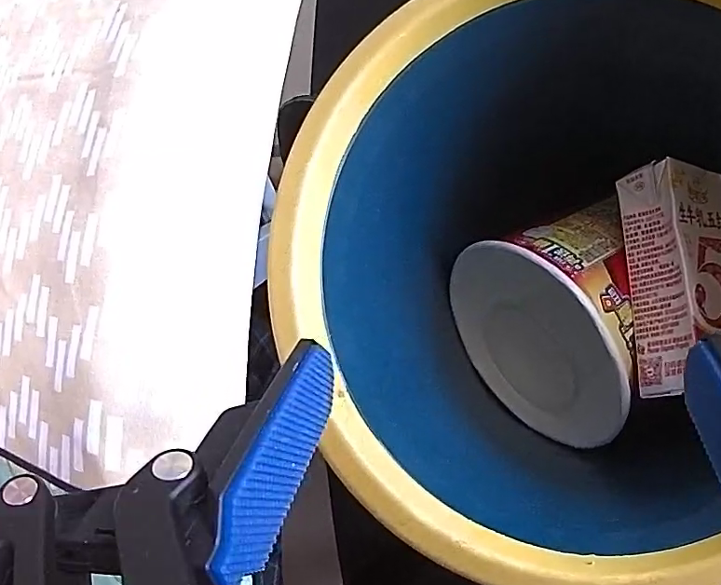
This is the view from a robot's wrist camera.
Q1. What's the range from the camera to point <30, 122> in cm? A rough figure will do. Return JSON.
A1. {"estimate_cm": 19}

Q2. Where along the depth axis is point <72, 146>, counting from the camera in cm? A rough figure will do. Return JSON.
A2. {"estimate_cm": 18}

Q3. How far into the scene is point <689, 522>, counting from the camera in cm? A rough figure will do. Return JSON.
A3. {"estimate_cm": 16}

Q4. What's the camera's distance to point <439, 23> in cm? A rough figure will do. Return JSON.
A4. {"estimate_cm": 19}

Q5. Which lies at a shorter distance from the camera: point <165, 391> or point <231, 487>? Return JSON.
A5. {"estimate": "point <231, 487>"}

Q6. Tell me the distance between the camera and point <54, 329>. In cm, please. A rough figure will do. Return JSON.
A6. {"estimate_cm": 17}

Q7. Determine the distance from point <689, 522> to point <439, 23>. In cm, please. A rough figure will do. Return JSON.
A7. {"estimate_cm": 20}

